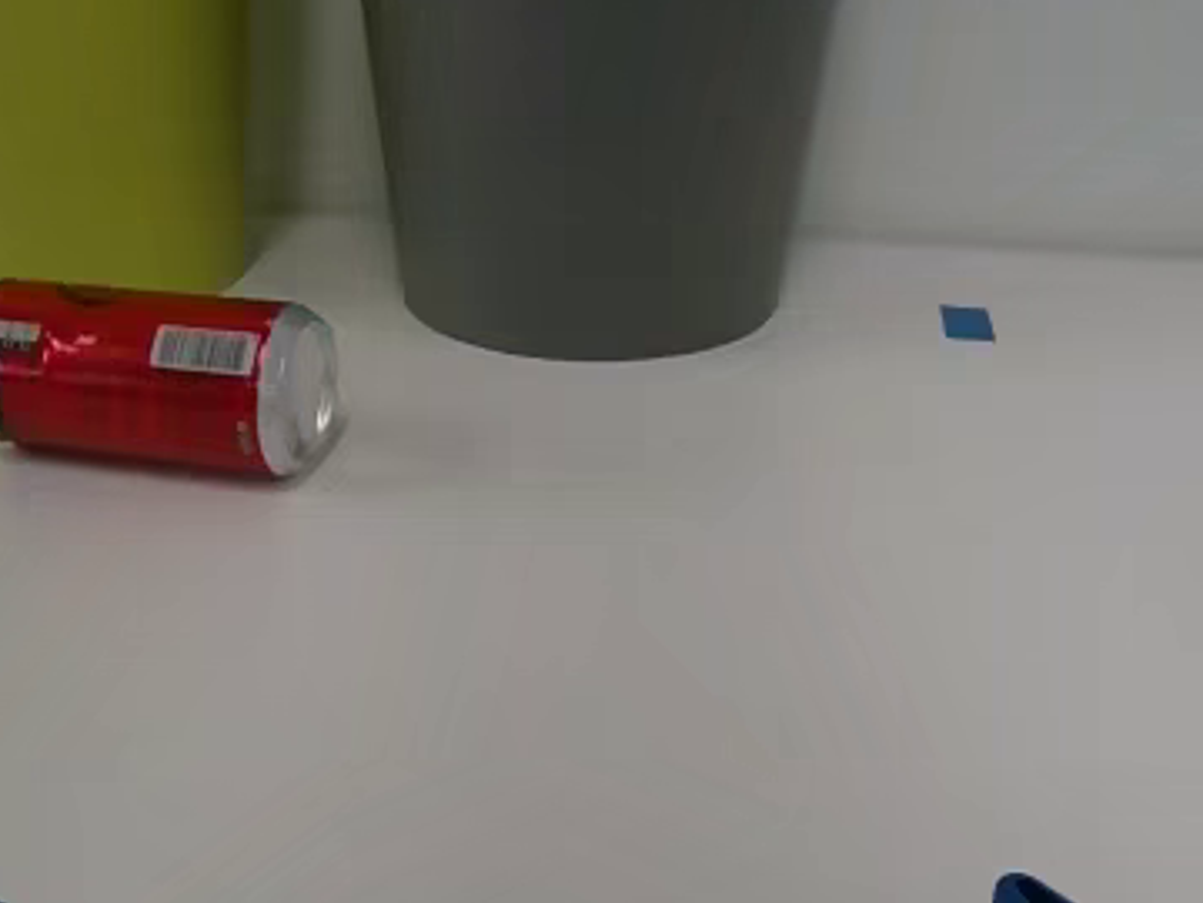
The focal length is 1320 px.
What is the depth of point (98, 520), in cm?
38.4
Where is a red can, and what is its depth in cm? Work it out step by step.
Position in the image: (85, 369)
Edge pixels: (142, 459), (157, 293)
Span in pixels = sqrt((157 - 142)^2 + (459 - 293)^2) = 167 px
Physical span ≈ 5.0 cm
Depth = focal length * physical span / span in pixels = 1320 * 5.0 / 167 = 39.5 cm
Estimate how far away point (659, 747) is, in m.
0.294
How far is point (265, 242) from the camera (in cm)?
61.5
